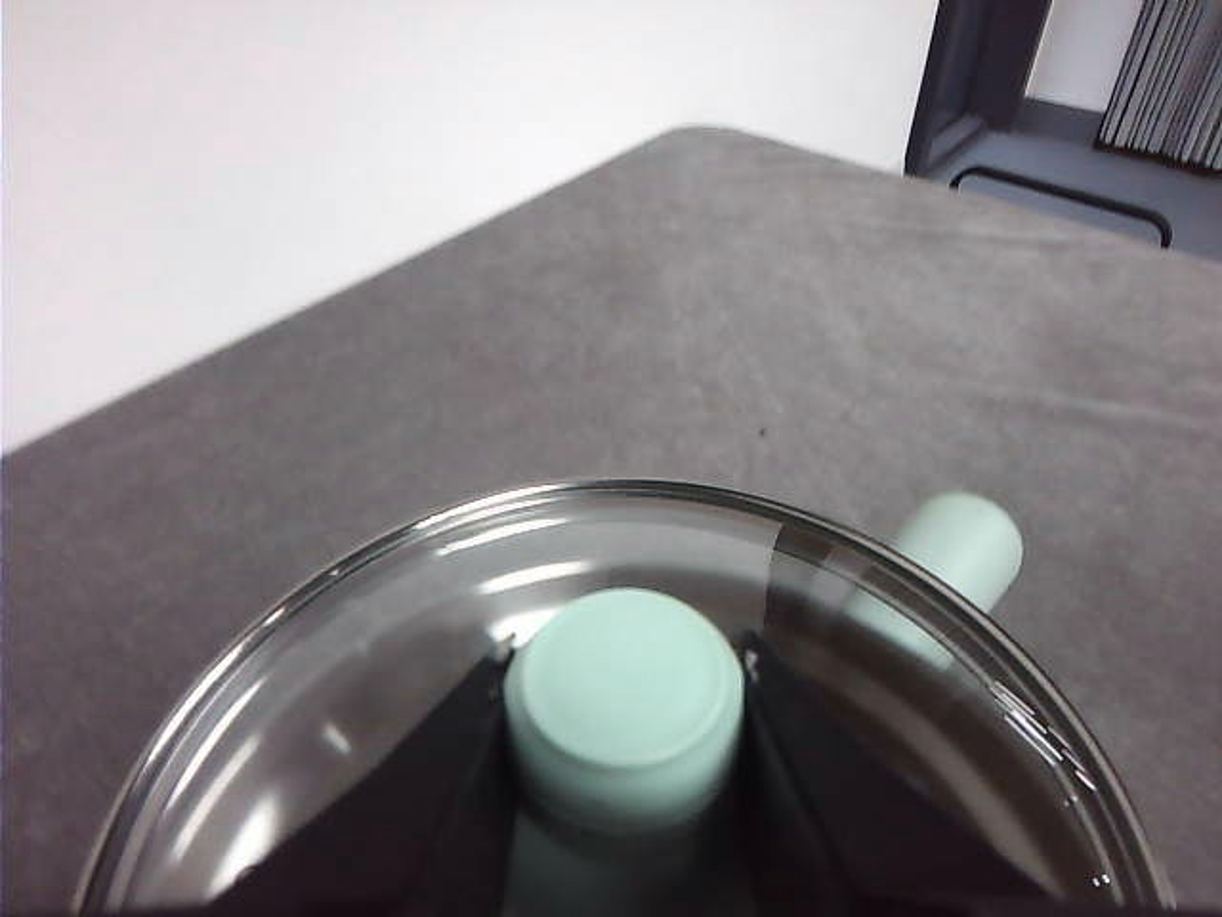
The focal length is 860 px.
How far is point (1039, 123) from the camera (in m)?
3.004
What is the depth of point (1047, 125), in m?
2.995
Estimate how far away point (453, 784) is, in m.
0.085
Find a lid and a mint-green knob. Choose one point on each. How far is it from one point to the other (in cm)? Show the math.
Lid: pixel (333, 677), depth ≈ 16.6 cm
Mint-green knob: pixel (625, 688), depth ≈ 10.6 cm
Offset in the image plane ≈ 5.7 cm
Depth offset = 16.6 − 10.6 = 6.0 cm
Straight-line distance = √(offset in the image plane² + depth offset²) = √(5.7² + 6.0²) = 8.3 cm
